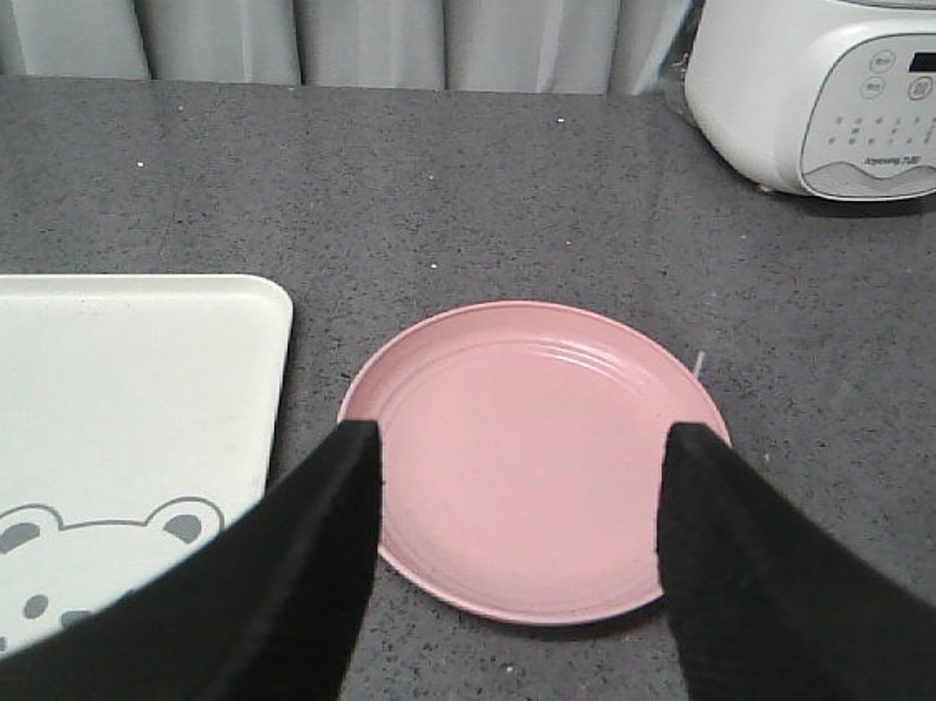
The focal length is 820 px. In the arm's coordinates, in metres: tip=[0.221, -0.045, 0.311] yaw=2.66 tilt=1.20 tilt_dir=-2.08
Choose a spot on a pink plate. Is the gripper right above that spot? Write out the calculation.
Pink plate: pixel (524, 414)
Where the gripper would land: below the image
Offset right in the image ≈ 0.027 m
Offset up in the image ≈ 0.212 m
Image right, in the arm's axes = (cos(yaw), sin(yaw)) = (cos(2.66), sin(2.66)) = (-0.886, 0.463)
Image up, in the arm's axes = (-sin(yaw), cos(yaw)) = (-0.463, -0.886)
Move = offset right × image right + offset up × image up = 0.027 × (-0.886, 0.463) + 0.212 × (-0.463, -0.886) = (-0.122, -0.175) m
Target = tip + move = (0.221, -0.045) + (-0.122, -0.175) = (0.099, -0.220) m
Length of the move = √((-0.122)² + (-0.175)²) = 0.213 m
Lined up (within 0.02 m)? 0.213 ≥ 0.02, so no
